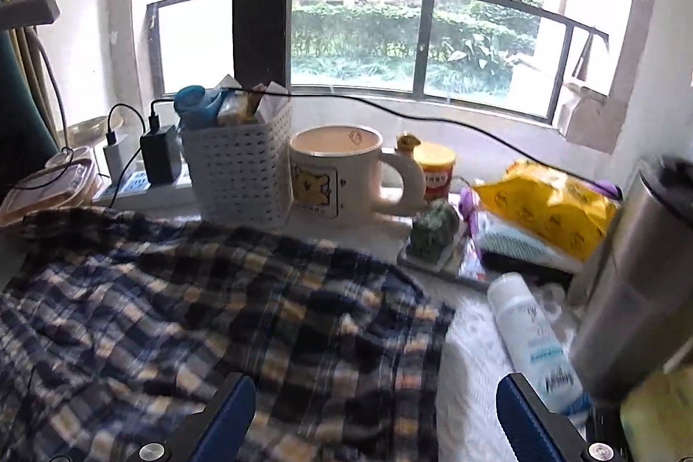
I'm about to grab the mug at pixel (336,164). How wide is it, in millimetres? Tell me briefly.
Answer: I'd estimate 124 millimeters.
Checking: how far is the white basket at pixel (239,167) from my camera right now, in millimetres? Tell me briefly.
Answer: Approximately 301 millimeters.
How far back from the lens is the mug at pixel (336,164), in millimetres? Tell me briefly.
Answer: Its depth is about 313 millimeters.
